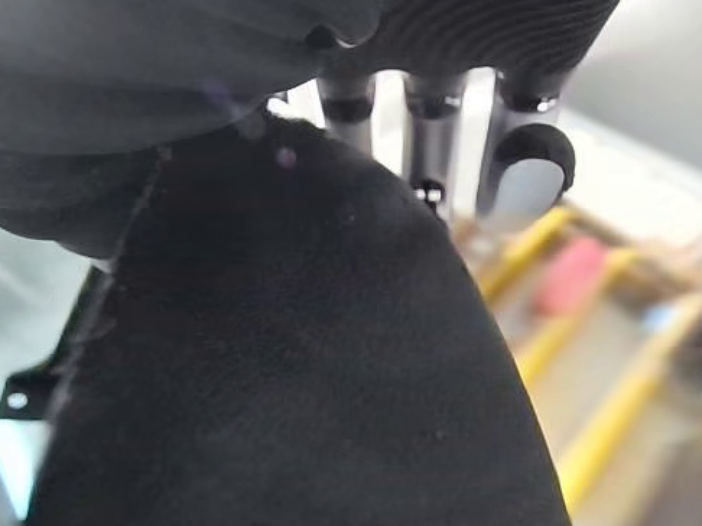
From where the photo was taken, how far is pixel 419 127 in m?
0.11

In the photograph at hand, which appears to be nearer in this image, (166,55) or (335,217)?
(166,55)

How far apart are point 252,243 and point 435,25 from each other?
4.8 centimetres

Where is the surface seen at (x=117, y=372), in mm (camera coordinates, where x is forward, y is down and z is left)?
(62, 15, 32)

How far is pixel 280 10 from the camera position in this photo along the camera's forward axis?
0.161ft

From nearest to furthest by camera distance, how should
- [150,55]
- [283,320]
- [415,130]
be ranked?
[150,55]
[283,320]
[415,130]

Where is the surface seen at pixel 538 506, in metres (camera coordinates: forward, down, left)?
(0.073, 0.041, -0.031)

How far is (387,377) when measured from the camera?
74mm

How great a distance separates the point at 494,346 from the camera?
86mm

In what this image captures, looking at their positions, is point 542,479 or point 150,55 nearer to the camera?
point 150,55

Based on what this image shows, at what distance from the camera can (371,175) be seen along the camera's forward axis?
91mm

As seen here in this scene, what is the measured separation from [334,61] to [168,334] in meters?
0.05

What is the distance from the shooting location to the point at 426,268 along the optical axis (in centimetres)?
8.7

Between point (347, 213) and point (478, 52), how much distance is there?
38 mm

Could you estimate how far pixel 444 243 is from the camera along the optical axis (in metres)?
0.09

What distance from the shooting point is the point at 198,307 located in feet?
0.22

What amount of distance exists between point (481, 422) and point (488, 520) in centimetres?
1.4

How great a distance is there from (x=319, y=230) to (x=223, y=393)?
3.3cm

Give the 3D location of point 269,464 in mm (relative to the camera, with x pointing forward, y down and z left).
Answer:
(61, 27, 11)

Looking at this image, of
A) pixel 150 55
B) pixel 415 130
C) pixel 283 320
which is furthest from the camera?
pixel 415 130

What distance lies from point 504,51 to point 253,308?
0.209ft

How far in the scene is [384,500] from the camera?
9.7cm

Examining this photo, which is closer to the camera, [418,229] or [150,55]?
[150,55]
